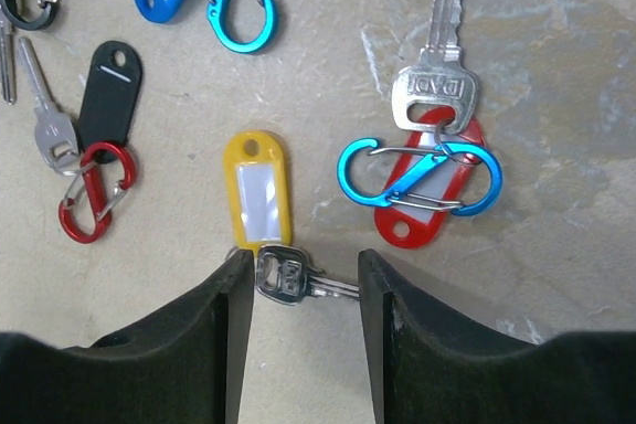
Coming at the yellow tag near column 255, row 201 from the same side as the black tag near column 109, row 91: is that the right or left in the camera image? left
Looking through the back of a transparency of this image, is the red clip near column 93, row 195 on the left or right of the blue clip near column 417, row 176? right
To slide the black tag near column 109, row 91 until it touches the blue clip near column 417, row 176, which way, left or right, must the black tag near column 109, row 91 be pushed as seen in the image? right
